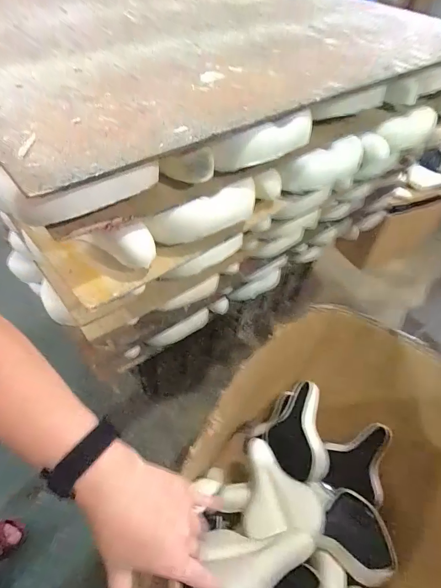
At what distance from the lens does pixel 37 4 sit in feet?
2.129

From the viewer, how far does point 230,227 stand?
1.792 ft

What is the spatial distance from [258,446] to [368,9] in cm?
115.1

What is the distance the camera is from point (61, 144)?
38.5 centimetres

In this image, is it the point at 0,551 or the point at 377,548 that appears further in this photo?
the point at 0,551

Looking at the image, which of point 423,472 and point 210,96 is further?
point 423,472

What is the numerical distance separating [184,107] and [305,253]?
647 millimetres

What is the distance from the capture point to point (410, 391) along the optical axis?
0.889 meters

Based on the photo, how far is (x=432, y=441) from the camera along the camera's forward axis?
845mm

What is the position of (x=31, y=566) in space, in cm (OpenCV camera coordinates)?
(-48.7, 69.8, 88.0)

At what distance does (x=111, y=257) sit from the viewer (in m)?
0.501

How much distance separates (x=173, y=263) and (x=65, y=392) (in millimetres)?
253

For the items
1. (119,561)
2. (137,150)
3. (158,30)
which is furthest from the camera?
(158,30)

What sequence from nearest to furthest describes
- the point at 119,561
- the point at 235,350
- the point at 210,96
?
1. the point at 119,561
2. the point at 210,96
3. the point at 235,350

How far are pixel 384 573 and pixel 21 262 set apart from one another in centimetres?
105.1

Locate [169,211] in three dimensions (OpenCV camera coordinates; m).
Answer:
(-0.069, -0.112, 0.477)

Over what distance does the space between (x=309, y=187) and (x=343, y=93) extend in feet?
0.497

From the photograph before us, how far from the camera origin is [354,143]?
64.4 centimetres

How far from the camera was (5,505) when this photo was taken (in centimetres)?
98.8

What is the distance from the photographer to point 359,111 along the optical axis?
2.184 feet

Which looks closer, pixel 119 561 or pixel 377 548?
pixel 119 561

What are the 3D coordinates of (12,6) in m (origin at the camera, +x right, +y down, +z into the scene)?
(-0.390, -0.538, 0.656)

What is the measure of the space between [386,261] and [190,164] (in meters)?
1.680
